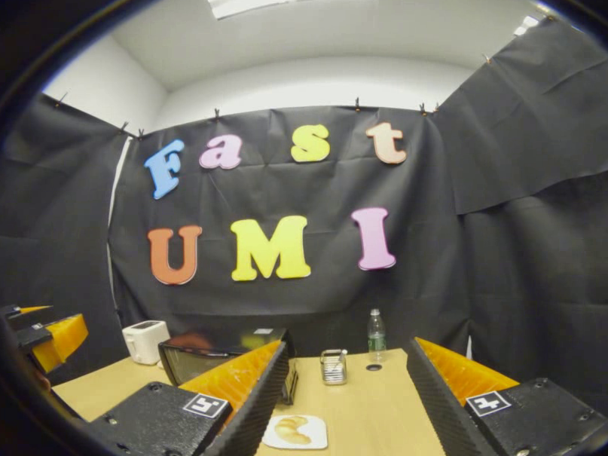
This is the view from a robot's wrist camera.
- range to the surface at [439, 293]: 89 cm
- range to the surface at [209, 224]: 108 cm
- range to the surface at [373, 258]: 98 cm
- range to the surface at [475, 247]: 84 cm
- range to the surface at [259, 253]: 104 cm
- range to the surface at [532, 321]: 47 cm
